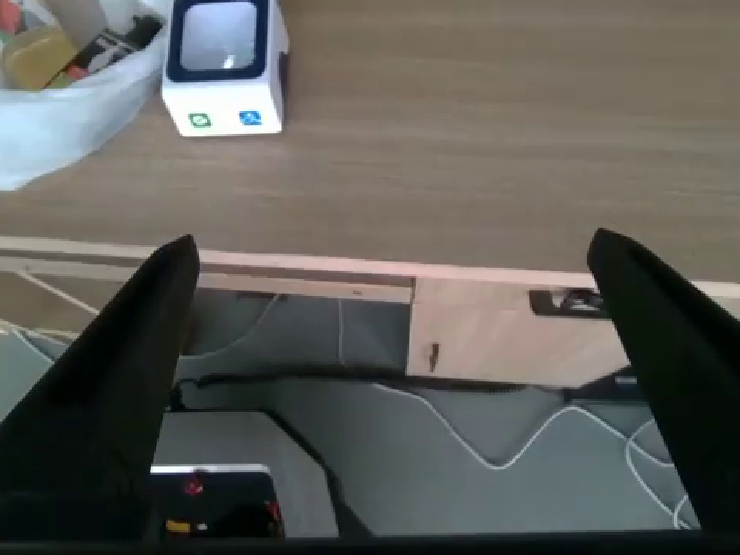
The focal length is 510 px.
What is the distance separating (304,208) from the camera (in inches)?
16.84

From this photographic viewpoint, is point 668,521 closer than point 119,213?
No

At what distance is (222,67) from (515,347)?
0.523 m

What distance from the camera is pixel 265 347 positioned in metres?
1.115

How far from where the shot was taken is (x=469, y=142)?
0.446 metres

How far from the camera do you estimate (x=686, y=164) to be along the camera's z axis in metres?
0.432

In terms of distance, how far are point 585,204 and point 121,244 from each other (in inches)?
15.38

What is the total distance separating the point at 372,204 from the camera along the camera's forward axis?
0.427 metres

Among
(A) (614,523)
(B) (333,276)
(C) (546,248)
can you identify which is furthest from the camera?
(A) (614,523)

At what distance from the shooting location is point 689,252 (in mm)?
405

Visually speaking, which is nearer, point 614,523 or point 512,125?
point 512,125

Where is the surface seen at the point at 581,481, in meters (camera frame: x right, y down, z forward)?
(0.423, 0.409, 1.022)

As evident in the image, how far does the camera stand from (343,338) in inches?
43.88

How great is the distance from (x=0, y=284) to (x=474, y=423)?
0.968 meters

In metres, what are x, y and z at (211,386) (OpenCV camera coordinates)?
(-0.346, 0.238, 1.091)

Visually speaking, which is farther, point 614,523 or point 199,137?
point 614,523

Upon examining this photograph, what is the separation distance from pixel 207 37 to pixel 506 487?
962mm

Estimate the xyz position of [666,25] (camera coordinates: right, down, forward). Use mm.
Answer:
(282, -240, 487)

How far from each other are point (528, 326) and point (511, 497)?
1.854 ft

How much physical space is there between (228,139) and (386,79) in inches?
6.19

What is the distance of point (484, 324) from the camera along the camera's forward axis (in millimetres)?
619

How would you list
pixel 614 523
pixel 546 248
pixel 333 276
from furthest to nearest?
pixel 614 523 → pixel 333 276 → pixel 546 248

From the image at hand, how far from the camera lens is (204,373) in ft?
3.614
